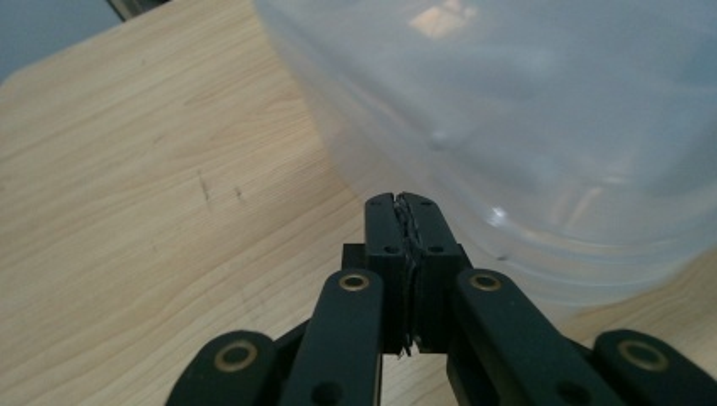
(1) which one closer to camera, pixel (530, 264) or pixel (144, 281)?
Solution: pixel (530, 264)
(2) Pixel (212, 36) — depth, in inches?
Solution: 14.0
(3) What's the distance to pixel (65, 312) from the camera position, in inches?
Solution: 8.8
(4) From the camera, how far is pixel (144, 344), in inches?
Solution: 8.1
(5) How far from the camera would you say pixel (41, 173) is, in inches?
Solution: 11.6
